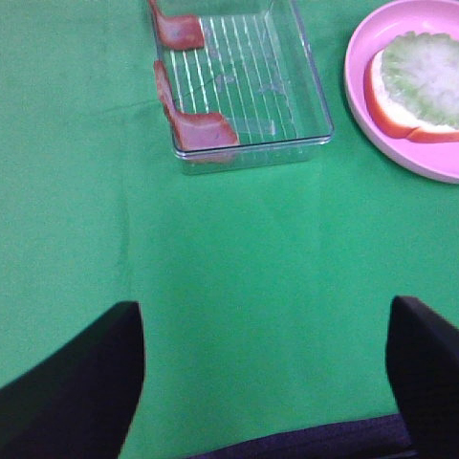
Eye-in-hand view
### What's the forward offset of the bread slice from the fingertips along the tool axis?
33.4 centimetres.

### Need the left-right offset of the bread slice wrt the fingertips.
Right 12.5 centimetres.

